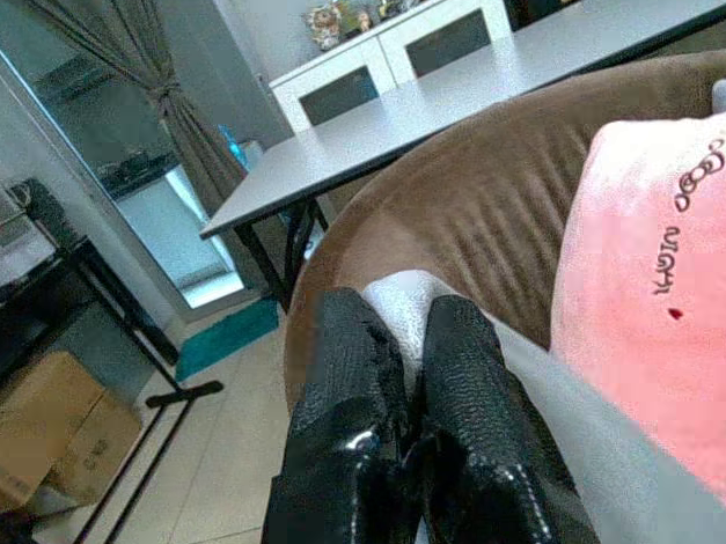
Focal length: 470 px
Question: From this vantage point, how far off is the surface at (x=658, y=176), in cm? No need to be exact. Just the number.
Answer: 43

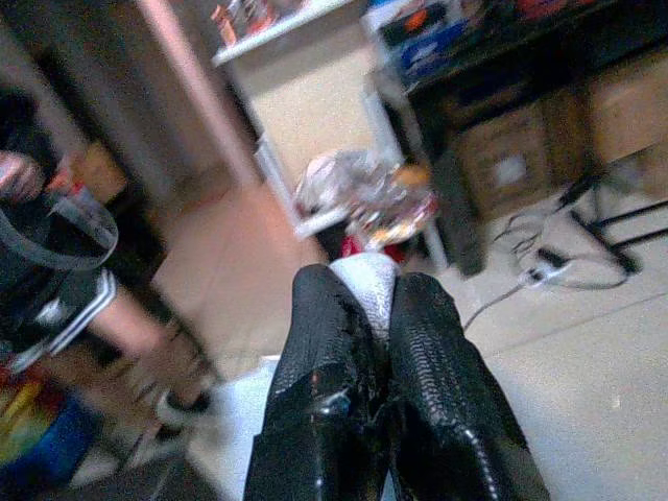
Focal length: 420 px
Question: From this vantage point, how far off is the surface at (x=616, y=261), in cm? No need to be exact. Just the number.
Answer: 122

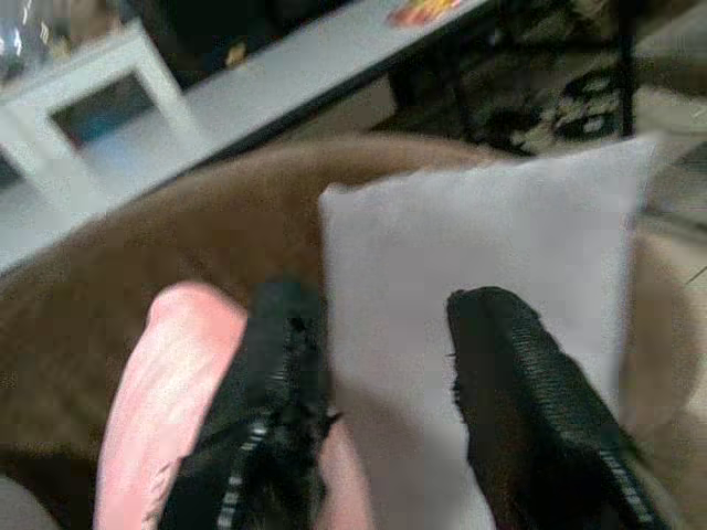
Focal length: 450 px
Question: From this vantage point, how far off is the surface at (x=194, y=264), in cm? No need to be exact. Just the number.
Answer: 49

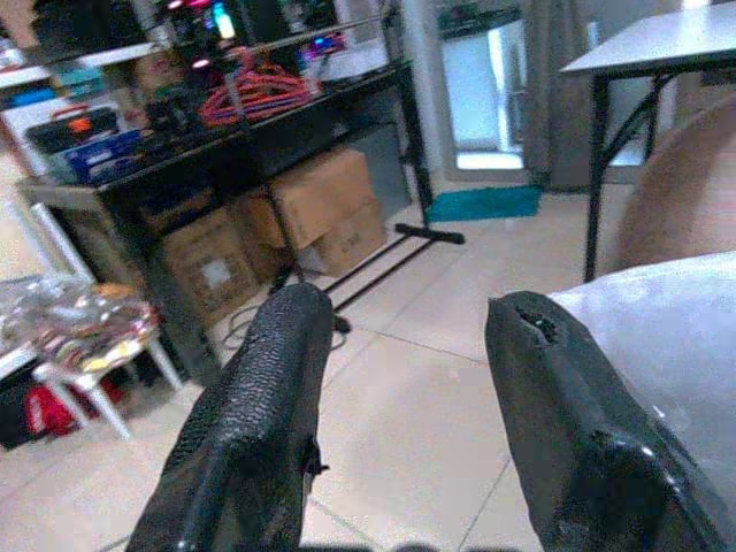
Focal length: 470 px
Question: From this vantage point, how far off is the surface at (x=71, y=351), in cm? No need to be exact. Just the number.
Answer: 119

